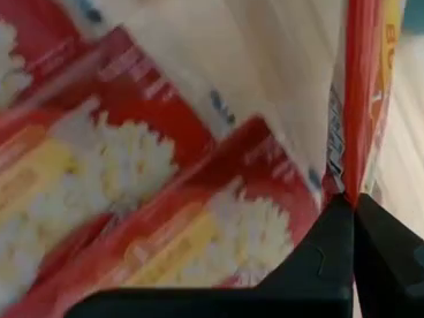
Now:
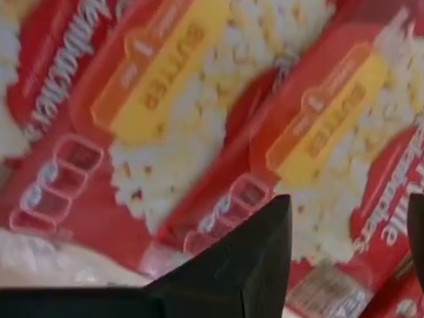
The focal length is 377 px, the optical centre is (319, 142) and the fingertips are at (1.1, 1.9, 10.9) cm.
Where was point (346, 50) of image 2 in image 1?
[180, 206]
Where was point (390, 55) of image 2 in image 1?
[221, 214]
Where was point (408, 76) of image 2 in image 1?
[236, 232]
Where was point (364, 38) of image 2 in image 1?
[199, 197]
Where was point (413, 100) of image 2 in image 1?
[237, 253]
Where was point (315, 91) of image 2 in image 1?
[143, 242]
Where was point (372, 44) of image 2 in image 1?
[206, 203]
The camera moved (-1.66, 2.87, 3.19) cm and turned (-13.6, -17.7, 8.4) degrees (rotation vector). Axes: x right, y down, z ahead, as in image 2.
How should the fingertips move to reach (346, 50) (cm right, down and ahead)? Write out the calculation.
Same point in image 1: (180, 206)
Lens distortion: small
Corrected for the turn = (180, 206) rotated by (13.6, 17.7, -8.4) degrees = (307, 124)
Disparity in y = 124 - 50 = 74 px
Pixels from centre = 124 - 142 = -18 px
Depth = (focal length * move down - pixels from centre * move ahead) / disparity = (377 * 2.87 - (-18) * 3.19) / 74 = (1081.99 - (-57.42)) / 74 = 1139.41 / 74 = 15.4 cm
Right of the camera = (x - centre x) * depth / focal length = (346 - 319) * 15.4 / 377 = 1.1 cm
Down from the camera = (y - centre y) * depth / focal length = (50 - 142) * 15.4 / 377 = -3.8 cm
Offset = (right, down, depth) - fingertips = (1.1, -3.8, 15.4) - (1.1, 1.9, 10.9) = (0.0, -5.7, 4.5) cm
Would the fingertips close on that exact spot? no
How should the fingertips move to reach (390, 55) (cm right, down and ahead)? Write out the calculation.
Same point in image 1: (221, 214)
Lens distortion: small
Corrected for the turn = (221, 214) rotated by (13.6, 17.7, -8.4) degrees = (345, 127)
Disparity in y = 127 - 55 = 72 px
Pixels from centre = 127 - 142 = -15 px
Depth = (focal length * move down - pixels from centre * move ahead) / disparity = (377 * 2.87 - (-15) * 3.19) / 72 = (1081.99 - (-47.85)) / 72 = 1129.84 / 72 = 15.7 cm
Right of the camera = (x - centre x) * depth / focal length = (390 - 319) * 15.7 / 377 = 3.0 cm
Down from the camera = (y - centre y) * depth / focal length = (55 - 142) * 15.7 / 377 = -3.6 cm
Offset = (right, down, depth) - fingertips = (3.0, -3.6, 15.7) - (1.1, 1.9, 10.9) = (1.9, -5.5, 4.8) cm
Would the fingertips close on that exact spot? no
